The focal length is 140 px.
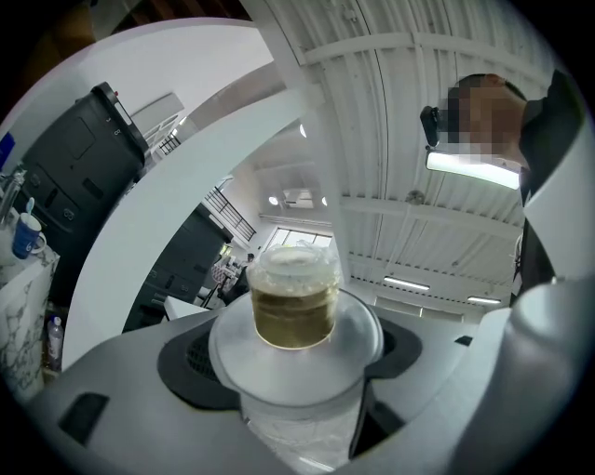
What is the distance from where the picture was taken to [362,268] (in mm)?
3850

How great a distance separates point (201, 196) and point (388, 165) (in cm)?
188.0

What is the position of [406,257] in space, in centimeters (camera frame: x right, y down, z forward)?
(236.0, 42.3, 261.0)

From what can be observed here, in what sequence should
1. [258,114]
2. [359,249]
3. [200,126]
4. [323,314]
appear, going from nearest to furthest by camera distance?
[323,314]
[258,114]
[359,249]
[200,126]

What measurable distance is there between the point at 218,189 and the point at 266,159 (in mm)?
2423

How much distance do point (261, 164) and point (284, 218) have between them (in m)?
2.700

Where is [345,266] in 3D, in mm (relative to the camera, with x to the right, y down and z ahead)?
(1341, 801, 3754)

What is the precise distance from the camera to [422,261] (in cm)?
245.3

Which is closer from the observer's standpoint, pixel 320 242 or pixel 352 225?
pixel 352 225

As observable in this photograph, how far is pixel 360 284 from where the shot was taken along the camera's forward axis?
4565 millimetres

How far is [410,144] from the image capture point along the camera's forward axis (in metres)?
1.091

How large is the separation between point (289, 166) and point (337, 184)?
3.704 m

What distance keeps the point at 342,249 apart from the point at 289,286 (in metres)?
3.185

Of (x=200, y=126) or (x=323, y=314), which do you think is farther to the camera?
(x=200, y=126)

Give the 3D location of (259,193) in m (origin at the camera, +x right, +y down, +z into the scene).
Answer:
(-1.937, -2.232, 6.858)

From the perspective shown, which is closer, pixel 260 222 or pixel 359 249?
pixel 359 249

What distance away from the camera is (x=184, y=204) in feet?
1.359

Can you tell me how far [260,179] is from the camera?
6.181 m

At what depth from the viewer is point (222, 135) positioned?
46.0 centimetres

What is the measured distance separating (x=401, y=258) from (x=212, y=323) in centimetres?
360.6

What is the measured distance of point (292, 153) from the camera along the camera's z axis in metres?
4.469

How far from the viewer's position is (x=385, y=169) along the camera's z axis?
1.479 meters

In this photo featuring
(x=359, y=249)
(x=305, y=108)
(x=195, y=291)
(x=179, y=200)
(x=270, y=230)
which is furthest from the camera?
(x=270, y=230)
